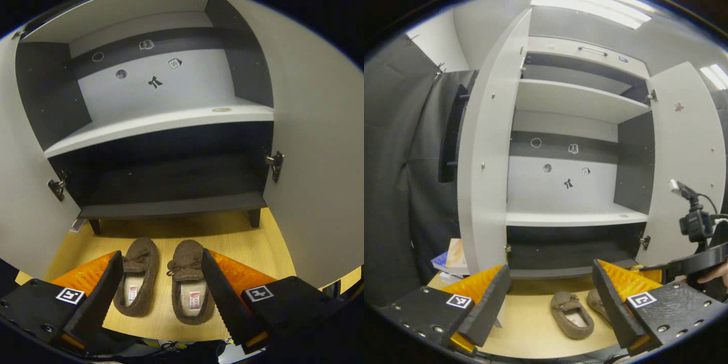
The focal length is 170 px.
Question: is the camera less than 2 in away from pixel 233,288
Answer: no

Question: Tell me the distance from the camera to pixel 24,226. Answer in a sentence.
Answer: The distance from the camera to pixel 24,226 comes out to 6.7 in.

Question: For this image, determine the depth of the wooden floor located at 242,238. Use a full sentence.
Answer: The camera is separated from the wooden floor located at 242,238 by 14.0 in.

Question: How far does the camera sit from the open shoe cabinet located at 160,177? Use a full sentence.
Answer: From the viewpoint of this photo, the open shoe cabinet located at 160,177 is 16.8 in away.

